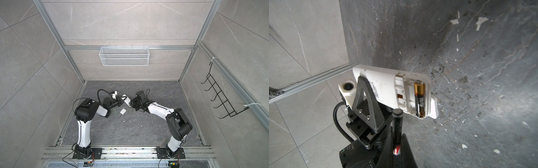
the spot at <458, 139> camera distance (inches): 7.4
the spot at <438, 127> depth (from camera) (inches): 8.7
distance from camera to the white remote control near <385, 87> (inches): 4.7
distance the white remote control near <385, 87> to the spot at <447, 39> (inches): 3.9
proximity winner the spot at <454, 129> vs the spot at <491, 147>: spot at <491, 147>
the spot at <336, 38> distance from lens (inches): 18.5
